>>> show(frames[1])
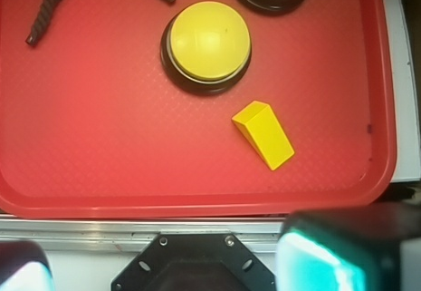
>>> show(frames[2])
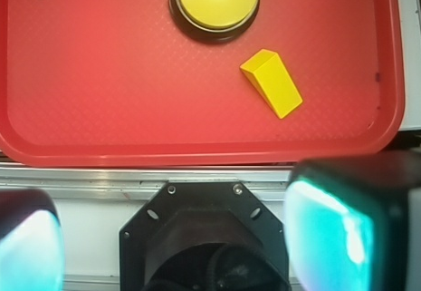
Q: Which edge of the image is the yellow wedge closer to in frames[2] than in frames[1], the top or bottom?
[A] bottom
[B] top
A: B
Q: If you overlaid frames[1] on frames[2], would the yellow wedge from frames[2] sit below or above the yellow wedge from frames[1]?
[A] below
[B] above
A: B
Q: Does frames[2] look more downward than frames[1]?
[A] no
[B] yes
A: B
